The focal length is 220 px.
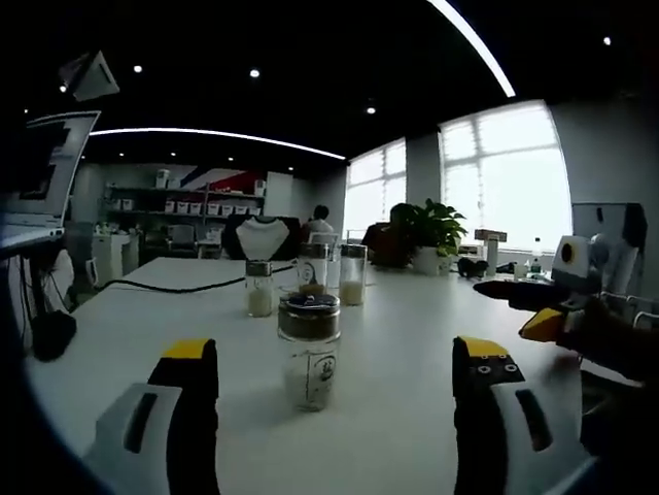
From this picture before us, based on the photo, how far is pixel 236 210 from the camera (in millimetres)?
4530

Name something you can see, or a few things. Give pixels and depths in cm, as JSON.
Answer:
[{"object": "table", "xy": [391, 352], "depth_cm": 23.7}, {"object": "bottle", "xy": [309, 352], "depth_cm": 12.6}]

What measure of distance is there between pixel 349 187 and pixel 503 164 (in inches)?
124.61

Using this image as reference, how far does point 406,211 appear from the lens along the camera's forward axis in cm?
105.3

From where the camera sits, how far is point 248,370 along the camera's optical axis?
0.566ft

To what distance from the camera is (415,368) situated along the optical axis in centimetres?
19.5

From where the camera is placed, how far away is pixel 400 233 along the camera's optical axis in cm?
106.9

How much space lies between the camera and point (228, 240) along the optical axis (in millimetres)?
1118

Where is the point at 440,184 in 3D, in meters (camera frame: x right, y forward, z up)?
(1.383, 2.583, 0.832)

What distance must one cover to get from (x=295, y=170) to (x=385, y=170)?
2725 millimetres

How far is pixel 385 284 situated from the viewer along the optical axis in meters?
0.677

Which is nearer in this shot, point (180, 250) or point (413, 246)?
point (413, 246)

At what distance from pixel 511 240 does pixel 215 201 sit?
5467mm

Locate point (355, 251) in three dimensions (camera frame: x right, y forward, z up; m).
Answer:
(0.037, 0.426, -0.009)

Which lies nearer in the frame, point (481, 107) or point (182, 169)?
point (481, 107)

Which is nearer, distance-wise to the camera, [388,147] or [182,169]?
[388,147]

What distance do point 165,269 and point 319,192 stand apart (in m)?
5.220

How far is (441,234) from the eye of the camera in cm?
95.1
